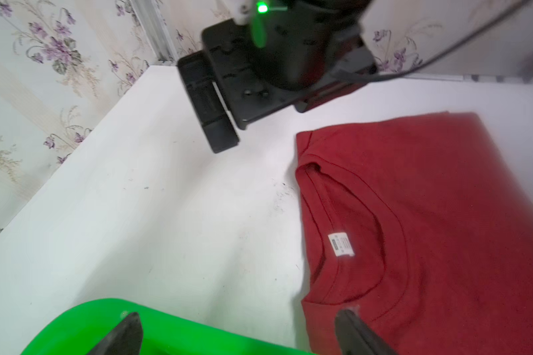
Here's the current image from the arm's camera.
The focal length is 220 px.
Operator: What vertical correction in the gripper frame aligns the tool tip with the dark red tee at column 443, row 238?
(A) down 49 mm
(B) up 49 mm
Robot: (A) down 49 mm
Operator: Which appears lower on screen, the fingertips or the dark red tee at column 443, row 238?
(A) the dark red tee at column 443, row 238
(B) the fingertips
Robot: (B) the fingertips
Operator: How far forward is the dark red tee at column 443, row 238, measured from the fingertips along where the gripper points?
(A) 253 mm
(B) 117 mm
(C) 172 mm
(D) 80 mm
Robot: (B) 117 mm
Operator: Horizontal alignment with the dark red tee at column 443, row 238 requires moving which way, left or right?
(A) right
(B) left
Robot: (A) right
